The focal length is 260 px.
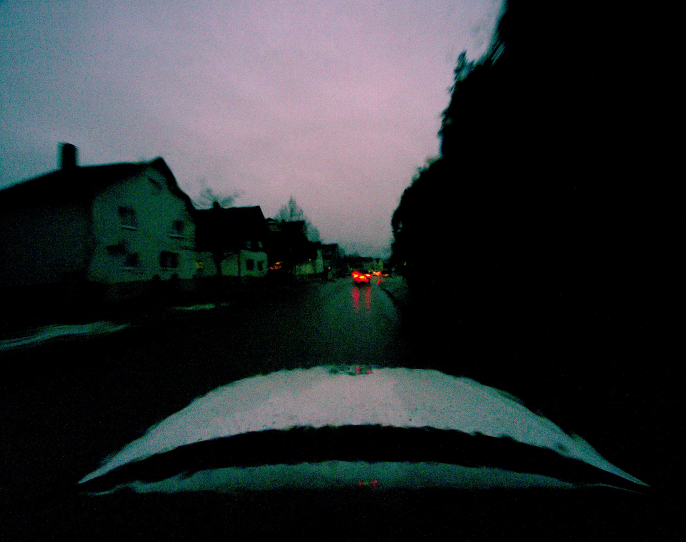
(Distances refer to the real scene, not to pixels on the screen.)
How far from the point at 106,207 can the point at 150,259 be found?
4.20m

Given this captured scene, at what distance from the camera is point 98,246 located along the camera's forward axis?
15009 mm

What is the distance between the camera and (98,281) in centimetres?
1494

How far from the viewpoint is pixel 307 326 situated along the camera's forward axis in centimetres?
702

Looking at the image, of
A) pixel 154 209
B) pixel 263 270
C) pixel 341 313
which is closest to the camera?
pixel 341 313

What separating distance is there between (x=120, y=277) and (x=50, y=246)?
3.86 meters

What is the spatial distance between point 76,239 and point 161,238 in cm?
489

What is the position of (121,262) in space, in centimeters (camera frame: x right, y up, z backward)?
(-1472, 45, -1672)

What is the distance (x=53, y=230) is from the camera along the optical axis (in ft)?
49.6

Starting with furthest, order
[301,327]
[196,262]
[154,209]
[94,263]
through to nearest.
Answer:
[196,262] → [154,209] → [94,263] → [301,327]

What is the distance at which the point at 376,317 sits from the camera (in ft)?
26.6

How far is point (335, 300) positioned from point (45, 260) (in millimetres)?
17464

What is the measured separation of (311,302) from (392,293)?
17.9 ft

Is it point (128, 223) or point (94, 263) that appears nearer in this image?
point (94, 263)

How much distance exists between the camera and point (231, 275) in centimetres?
2896

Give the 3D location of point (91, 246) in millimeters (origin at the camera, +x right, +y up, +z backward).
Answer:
(-14713, 1325, -14766)

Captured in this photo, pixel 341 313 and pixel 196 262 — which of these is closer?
pixel 341 313

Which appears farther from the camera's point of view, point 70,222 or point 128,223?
point 128,223

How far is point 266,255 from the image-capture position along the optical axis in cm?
3849

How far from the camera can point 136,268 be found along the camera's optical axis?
17.4 m

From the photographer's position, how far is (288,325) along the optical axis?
7046 millimetres

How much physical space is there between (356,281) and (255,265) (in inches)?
621

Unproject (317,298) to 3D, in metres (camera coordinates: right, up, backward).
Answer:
(-1.73, -1.62, -14.59)
